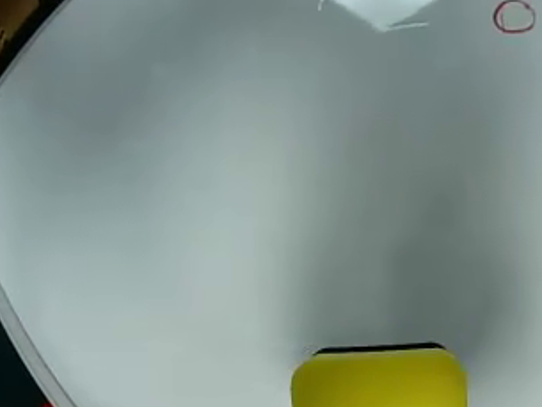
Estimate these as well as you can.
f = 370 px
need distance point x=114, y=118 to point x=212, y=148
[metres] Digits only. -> 0.078
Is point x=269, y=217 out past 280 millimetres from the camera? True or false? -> false
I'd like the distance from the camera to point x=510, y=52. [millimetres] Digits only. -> 169
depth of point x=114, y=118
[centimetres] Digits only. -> 21.6
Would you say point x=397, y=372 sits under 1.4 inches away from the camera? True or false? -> false
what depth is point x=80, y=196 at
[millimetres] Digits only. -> 208
